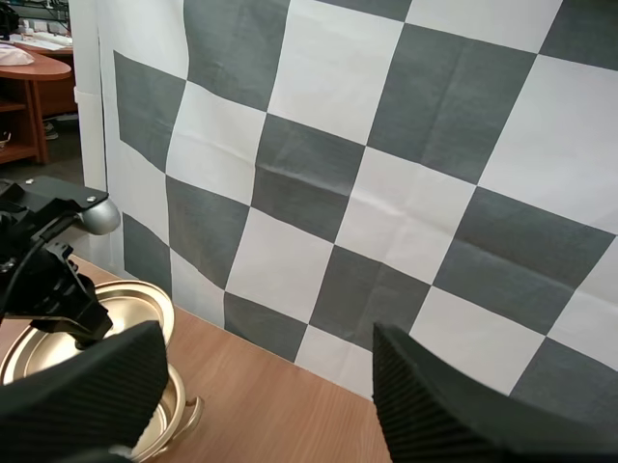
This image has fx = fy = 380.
**Checking: how far is the lid at <137, 306> from my camera right now (centimetres)? Digits only.**
45.0

**Tell me how far it is between the lid at <137, 306> and the spot at pixel <337, 313>. Measure in centimetres. Digits only.**
30.7

**Camera-to-spot at pixel <44, 101> range (centimetres)? Digits only.**
277.7

**How do the spot at pixel <183, 249> and the spot at pixel <306, 95> compare, which is closer to the camera?**
spot at pixel <306, 95>

